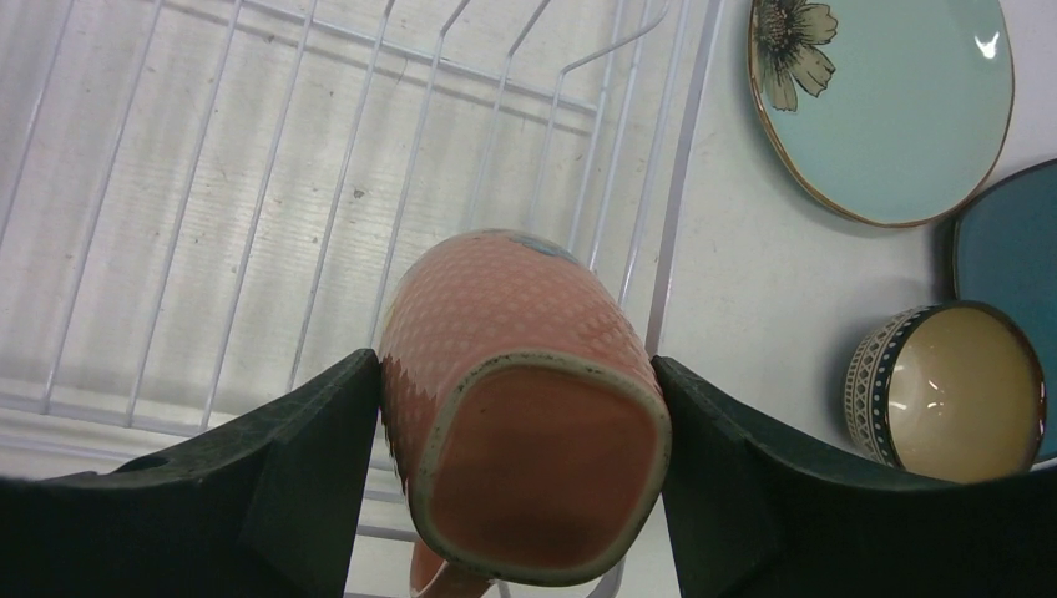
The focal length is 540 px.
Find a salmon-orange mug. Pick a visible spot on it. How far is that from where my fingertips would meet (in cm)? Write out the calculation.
Where the fingertips would meet: at (513, 364), depth ≈ 14.9 cm
Salmon-orange mug: at (526, 422), depth ≈ 10.7 cm
Forward = object depth - fingertip depth = 10.7 - 14.9 = -4.2 cm
Right of the fingertips ≈ 0.3 cm
Down from the fingertips ≈ 0.6 cm
Total distance = √(forward² + right² + down²) = √((-4.2)² + 0.3² + 0.6²) = 4.3 cm
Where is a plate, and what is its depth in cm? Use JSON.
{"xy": [883, 75], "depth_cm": 34.3}
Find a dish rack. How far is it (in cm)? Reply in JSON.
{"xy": [254, 143], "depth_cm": 26.2}
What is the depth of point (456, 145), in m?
0.285
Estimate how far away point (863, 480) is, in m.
0.064
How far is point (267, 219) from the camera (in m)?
0.263
